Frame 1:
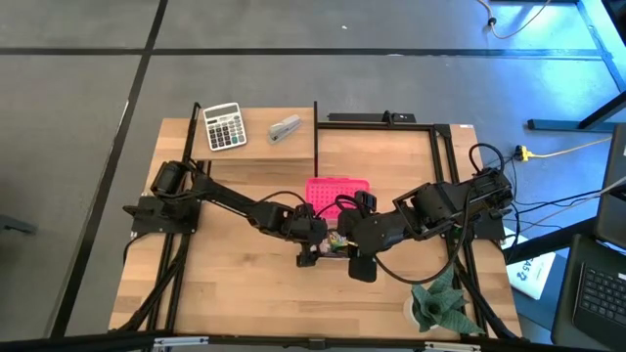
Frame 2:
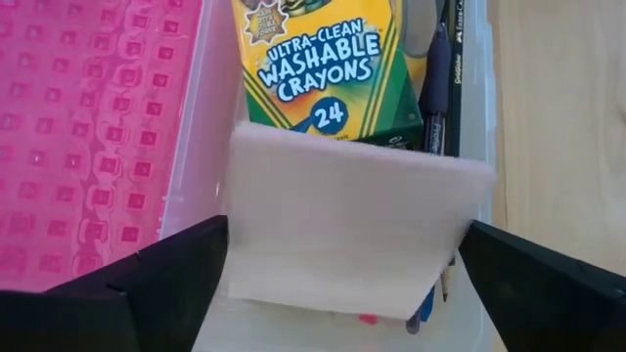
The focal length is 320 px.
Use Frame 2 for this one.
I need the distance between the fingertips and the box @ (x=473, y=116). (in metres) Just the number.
0.087
